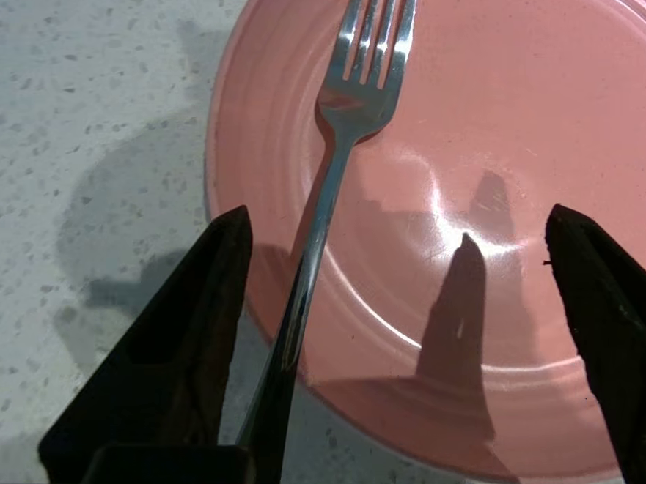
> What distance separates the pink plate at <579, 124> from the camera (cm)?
It's 15.5 centimeters away.
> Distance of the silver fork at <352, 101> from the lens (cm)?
15.4 centimeters from the camera.
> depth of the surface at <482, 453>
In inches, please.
Approximately 5.2 inches.
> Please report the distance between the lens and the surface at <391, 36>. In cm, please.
That's 15.5 centimeters.
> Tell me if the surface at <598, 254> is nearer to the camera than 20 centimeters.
yes
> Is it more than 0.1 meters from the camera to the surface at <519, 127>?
yes
